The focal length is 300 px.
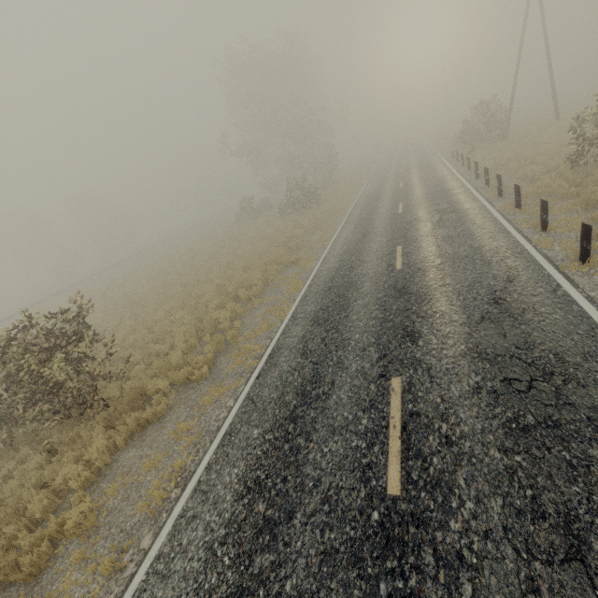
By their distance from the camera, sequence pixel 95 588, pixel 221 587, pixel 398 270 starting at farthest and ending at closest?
pixel 398 270 → pixel 95 588 → pixel 221 587

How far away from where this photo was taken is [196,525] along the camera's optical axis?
4719 mm

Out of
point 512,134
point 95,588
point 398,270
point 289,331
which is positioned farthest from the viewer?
point 512,134

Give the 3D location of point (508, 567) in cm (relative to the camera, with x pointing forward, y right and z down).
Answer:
(307, 216, 276)

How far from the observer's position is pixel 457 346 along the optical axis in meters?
6.06

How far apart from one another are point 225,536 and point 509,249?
9987mm

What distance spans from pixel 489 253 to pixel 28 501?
1342 centimetres

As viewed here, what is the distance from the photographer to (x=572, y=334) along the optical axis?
545 centimetres

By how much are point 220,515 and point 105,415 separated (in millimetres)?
5342

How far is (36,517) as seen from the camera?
6.02 m

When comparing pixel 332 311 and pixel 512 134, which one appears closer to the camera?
pixel 332 311

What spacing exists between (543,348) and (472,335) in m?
1.15

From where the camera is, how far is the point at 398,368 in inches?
239

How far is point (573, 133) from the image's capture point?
12.1 m

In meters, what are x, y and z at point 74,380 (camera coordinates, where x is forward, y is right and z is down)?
(8.39, -6.31, 2.29)

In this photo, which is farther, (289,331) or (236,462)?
(289,331)

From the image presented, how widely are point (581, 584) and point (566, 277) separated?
20.8 ft

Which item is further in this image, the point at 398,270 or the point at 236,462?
the point at 398,270

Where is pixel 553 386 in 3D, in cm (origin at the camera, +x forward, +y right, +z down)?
(466, 397, 136)

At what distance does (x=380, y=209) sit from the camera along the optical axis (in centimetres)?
1833

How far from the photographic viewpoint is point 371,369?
20.7 feet

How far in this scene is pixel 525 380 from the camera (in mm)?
4895

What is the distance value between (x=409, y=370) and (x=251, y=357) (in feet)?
15.5
